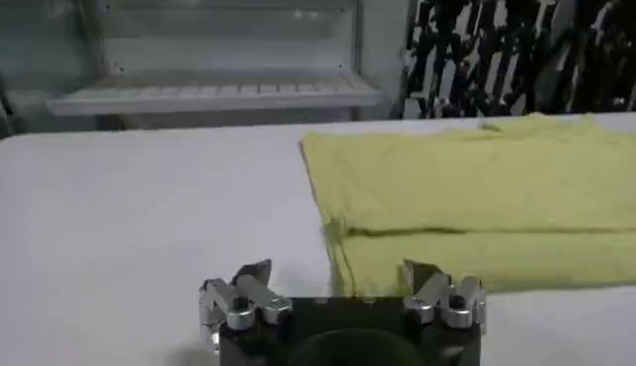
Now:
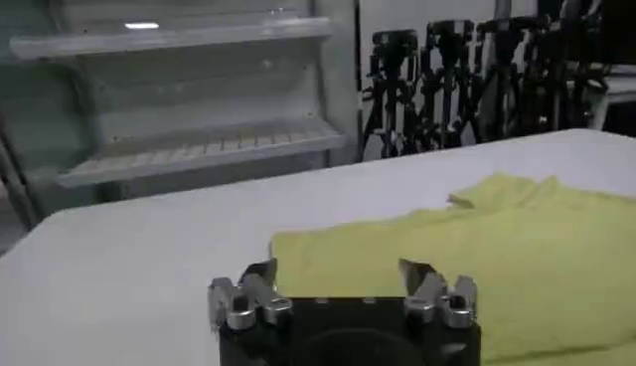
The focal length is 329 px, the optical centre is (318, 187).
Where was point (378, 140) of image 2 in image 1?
[414, 106]
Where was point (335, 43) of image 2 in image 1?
out of view
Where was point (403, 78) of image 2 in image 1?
[460, 31]
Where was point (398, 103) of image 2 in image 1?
[450, 62]
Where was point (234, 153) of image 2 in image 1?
[251, 98]
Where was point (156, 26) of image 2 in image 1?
out of view
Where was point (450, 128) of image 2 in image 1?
[501, 101]
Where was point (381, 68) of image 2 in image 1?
[432, 18]
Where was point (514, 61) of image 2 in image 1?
[594, 26]
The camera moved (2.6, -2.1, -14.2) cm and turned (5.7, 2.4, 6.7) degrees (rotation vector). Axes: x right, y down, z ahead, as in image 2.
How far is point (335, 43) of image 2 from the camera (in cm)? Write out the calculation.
Match in image 1: out of view, so can't triangulate
Depth by eye ≈ 110.4 cm
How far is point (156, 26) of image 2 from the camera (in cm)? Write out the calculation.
Match in image 1: out of view, so can't triangulate
Depth by eye ≈ 122.7 cm
